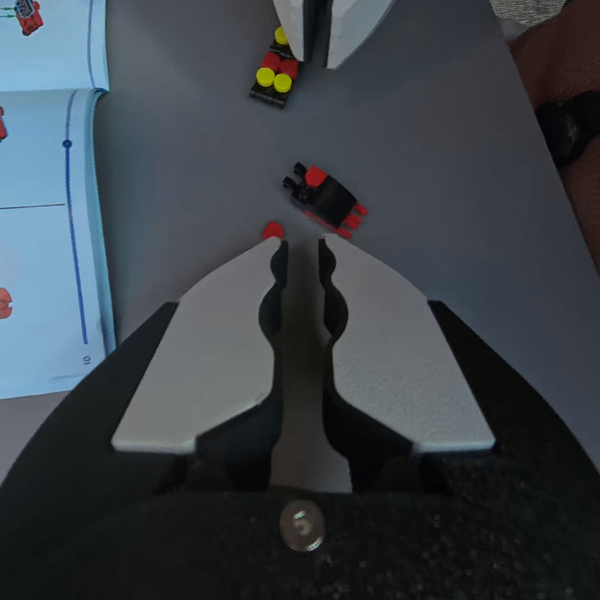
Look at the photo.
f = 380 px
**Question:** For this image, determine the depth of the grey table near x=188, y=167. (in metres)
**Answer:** About 0.161m.

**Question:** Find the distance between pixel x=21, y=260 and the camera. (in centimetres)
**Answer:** The camera is 13.6cm from pixel x=21, y=260.

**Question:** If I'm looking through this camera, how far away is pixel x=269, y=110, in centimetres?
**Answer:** Looks like 16.7cm.

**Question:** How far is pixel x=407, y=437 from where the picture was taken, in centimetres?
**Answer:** Approximately 6.6cm.

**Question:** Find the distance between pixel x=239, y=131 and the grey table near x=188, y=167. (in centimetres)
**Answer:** Straight line: 2.8cm.

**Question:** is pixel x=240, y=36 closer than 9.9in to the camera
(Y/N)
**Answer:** Y.

